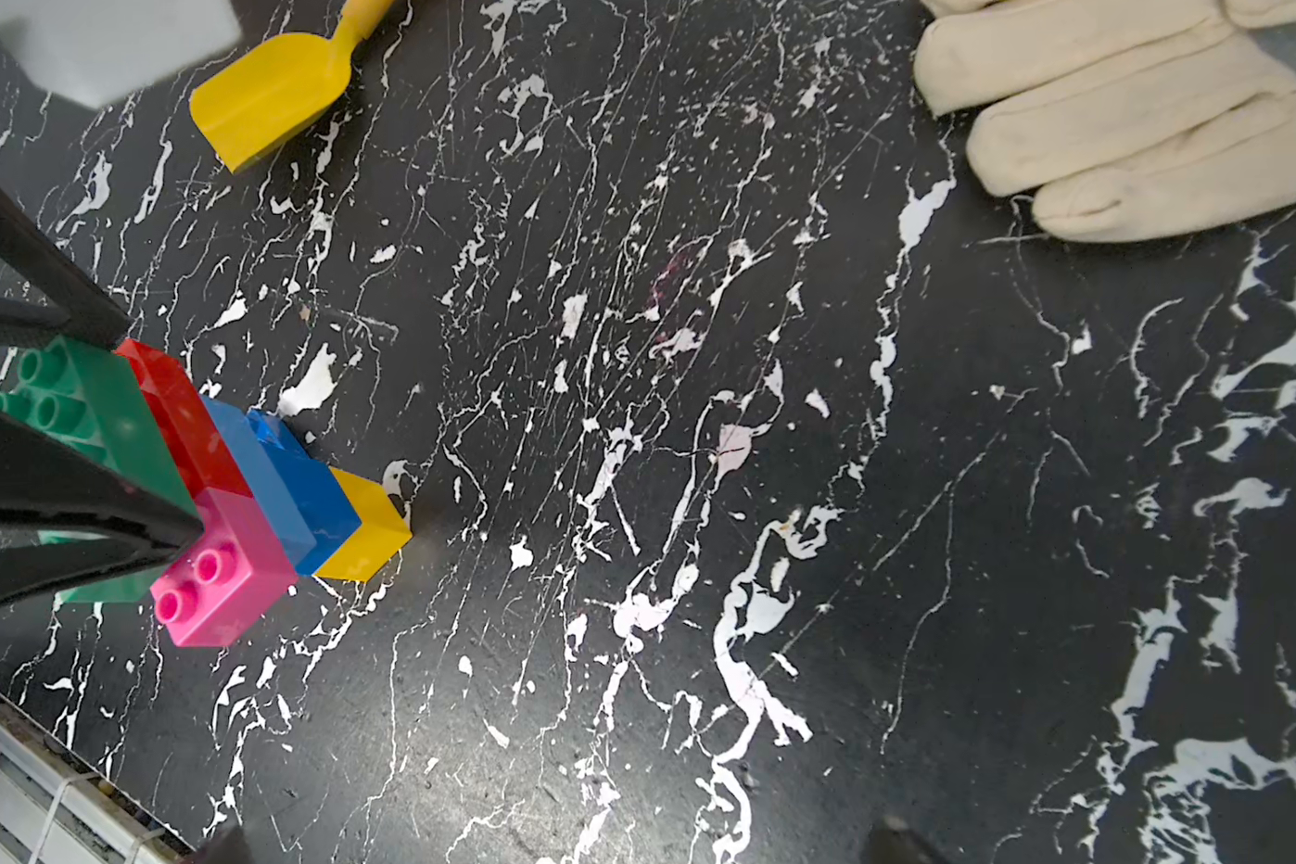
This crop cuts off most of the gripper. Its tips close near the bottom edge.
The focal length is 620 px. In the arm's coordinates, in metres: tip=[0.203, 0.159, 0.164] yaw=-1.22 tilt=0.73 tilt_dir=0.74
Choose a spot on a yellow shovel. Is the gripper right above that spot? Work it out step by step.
Yellow shovel: at (260, 100)
Spot straight below the gripper: (701, 730)
Offset right in the image ≈ -0.229 m
Offset up in the image ≈ 0.306 m
Image right, in the arm's axes = (cos(yaw), sin(yaw)) = (cos(-1.22), sin(-1.22)) = (0.344, -0.939)
Image up, in the arm's axes = (-sin(yaw), cos(yaw)) = (0.939, 0.344)
Move = offset right * image right + offset up * image up = -0.229 * (0.344, -0.939) + 0.306 * (0.939, 0.344) = (0.209, 0.320) m
Goal = tip + move = (0.203, 0.159) + (0.209, 0.320) = (0.412, 0.479) m
Length of the move = sqrt(0.209^2 + 0.320^2) = 0.382 m
Lined up (within 0.02 m)? 0.382 >= 0.02, so no
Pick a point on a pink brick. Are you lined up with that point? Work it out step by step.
Pink brick: at (230, 576)
Spot straight below the gripper: (701, 730)
Offset right in the image ≈ -0.115 m
Offset up in the image ≈ 0.046 m
Image right, in the arm's axes = (cos(yaw), sin(yaw)) = (cos(-1.22), sin(-1.22)) = (0.344, -0.939)
Image up, in the arm's axes = (-sin(yaw), cos(yaw)) = (0.939, 0.344)
Move = offset right * image right + offset up * image up = -0.115 * (0.344, -0.939) + 0.046 * (0.939, 0.344) = (0.004, 0.124) m
Goal = tip + move = (0.203, 0.159) + (0.004, 0.124) = (0.207, 0.283) m
Length of the move = sqrt(0.004^2 + 0.124^2) = 0.124 m
Lined up (within 0.02 m)? 0.124 >= 0.02, so no
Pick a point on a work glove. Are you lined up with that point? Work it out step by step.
Work glove: at (1206, 89)
Spot straight below the gripper: (701, 730)
Offset right in the image ≈ 0.175 m
Offset up in the image ≈ 0.200 m
Image right, in the arm's axes = (cos(yaw), sin(yaw)) = (cos(-1.22), sin(-1.22)) = (0.344, -0.939)
Image up, in the arm's axes = (-sin(yaw), cos(yaw)) = (0.939, 0.344)
Move = offset right * image right + offset up * image up = 0.175 * (0.344, -0.939) + 0.200 * (0.939, 0.344) = (0.248, -0.096) m
Goal = tip + move = (0.203, 0.159) + (0.248, -0.096) = (0.451, 0.063) m
Length of the move = sqrt(0.248^2 + (-0.096)^2) = 0.266 m
Lined up (within 0.02 m)? 0.266 >= 0.02, so no
